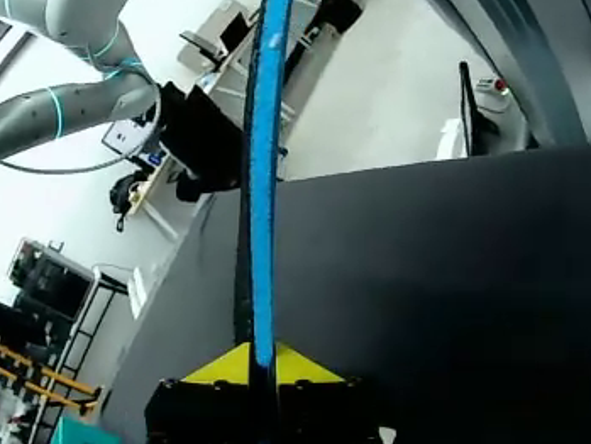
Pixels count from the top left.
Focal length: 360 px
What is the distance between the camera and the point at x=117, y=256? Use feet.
Approximately 9.2 ft

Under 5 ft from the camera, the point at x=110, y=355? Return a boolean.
False

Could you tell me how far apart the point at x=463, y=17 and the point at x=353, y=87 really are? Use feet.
Approximately 6.8 ft

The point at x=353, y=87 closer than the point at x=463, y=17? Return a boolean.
False

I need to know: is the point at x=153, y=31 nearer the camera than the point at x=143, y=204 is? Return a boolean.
False

